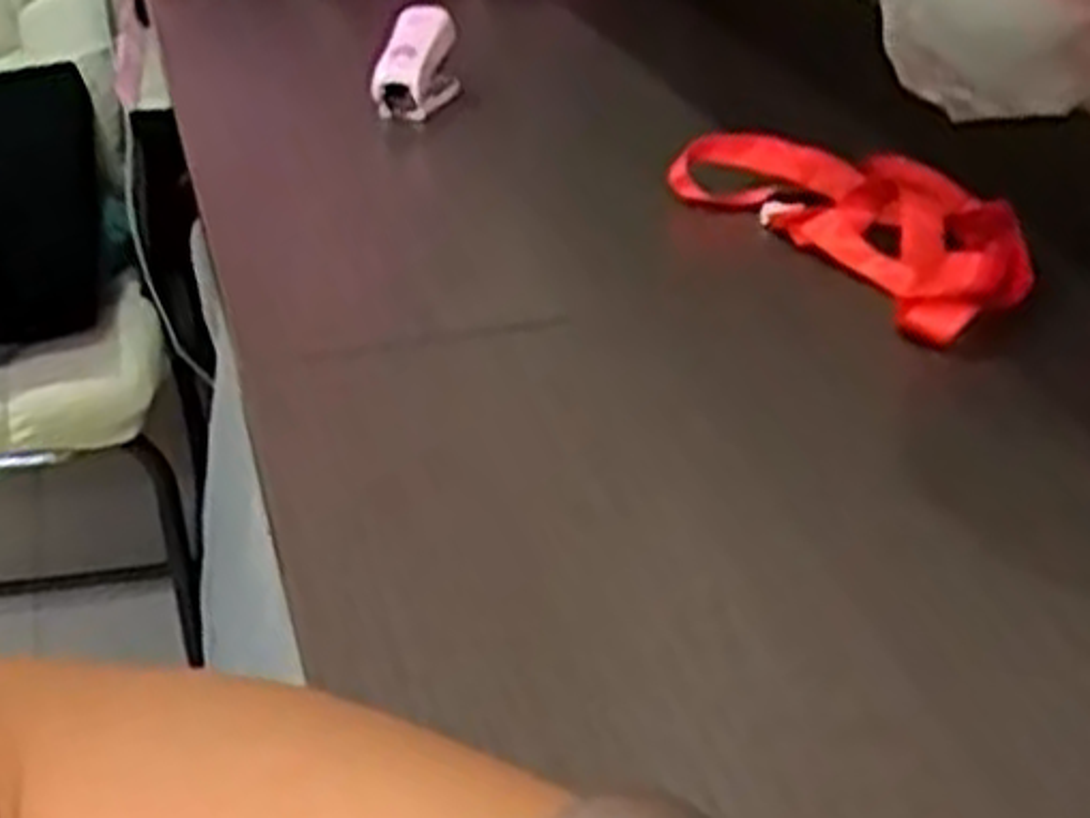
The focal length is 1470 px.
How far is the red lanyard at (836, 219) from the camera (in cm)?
54.9
